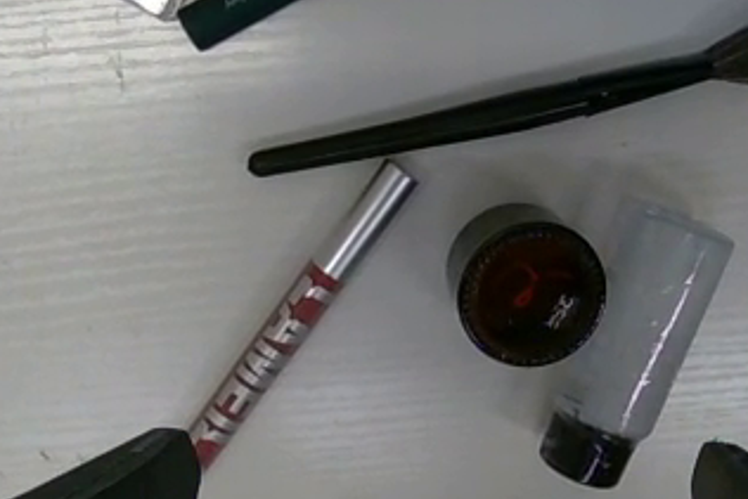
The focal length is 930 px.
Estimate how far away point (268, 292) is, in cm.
29.7
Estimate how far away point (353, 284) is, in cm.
30.0
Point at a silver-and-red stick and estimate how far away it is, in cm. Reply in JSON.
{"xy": [299, 315], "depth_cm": 28.9}
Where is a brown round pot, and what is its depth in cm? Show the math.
Pixel: (529, 284)
Endpoints: (452, 250), (596, 322)
Size in the image = √((596 − 452)² + (322 − 250)²) = 161 px
True size ≈ 5.0 cm
Distance from the camera = focal length × true size / size in the image = 930 × 5.0 / 161 = 28.9 cm
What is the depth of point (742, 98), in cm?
29.9
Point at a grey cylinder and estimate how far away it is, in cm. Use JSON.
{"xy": [637, 344], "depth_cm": 29.0}
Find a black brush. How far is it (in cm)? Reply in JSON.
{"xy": [536, 100], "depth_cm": 28.0}
